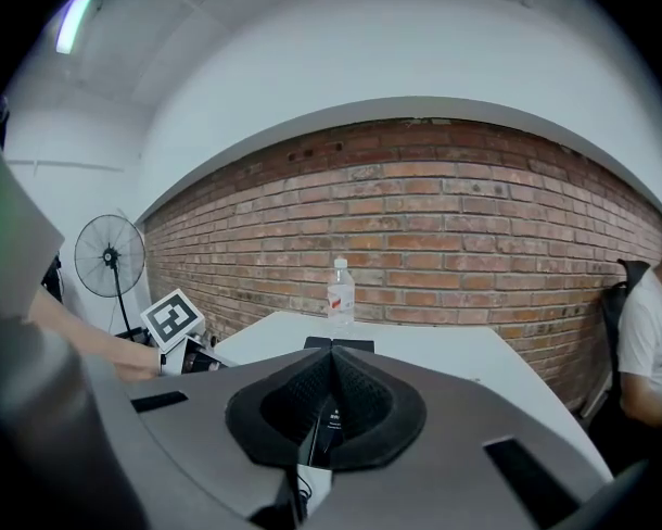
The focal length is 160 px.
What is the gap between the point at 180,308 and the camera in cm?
15.6

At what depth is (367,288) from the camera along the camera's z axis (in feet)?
1.77

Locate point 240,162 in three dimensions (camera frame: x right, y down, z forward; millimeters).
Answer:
(-453, -515, 685)

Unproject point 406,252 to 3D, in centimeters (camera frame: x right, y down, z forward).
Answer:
(23.7, -4.0, 48.8)

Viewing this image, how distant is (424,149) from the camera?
16.99 inches

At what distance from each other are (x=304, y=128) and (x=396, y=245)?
1.695ft

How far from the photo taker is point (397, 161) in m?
0.47

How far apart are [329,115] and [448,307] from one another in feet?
2.37

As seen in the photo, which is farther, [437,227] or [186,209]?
[186,209]

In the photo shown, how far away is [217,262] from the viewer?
2.613 feet

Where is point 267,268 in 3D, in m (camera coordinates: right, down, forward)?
(-0.271, 0.016, 0.674)

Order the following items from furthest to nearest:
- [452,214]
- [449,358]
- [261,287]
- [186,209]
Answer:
1. [186,209]
2. [261,287]
3. [452,214]
4. [449,358]

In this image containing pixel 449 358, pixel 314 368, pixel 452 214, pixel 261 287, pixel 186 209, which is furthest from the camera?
pixel 186 209

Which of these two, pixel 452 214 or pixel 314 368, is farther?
pixel 452 214

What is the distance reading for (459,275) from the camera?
43.6 centimetres

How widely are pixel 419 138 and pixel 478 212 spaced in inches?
12.14

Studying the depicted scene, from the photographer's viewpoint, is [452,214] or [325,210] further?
[325,210]

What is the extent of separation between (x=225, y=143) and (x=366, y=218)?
2.173 ft

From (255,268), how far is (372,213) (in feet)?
1.78

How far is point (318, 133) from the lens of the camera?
0.54 m

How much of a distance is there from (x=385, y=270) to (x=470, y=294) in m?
0.29

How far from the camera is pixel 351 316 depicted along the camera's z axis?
0.41 metres

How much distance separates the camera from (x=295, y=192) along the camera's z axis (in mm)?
597
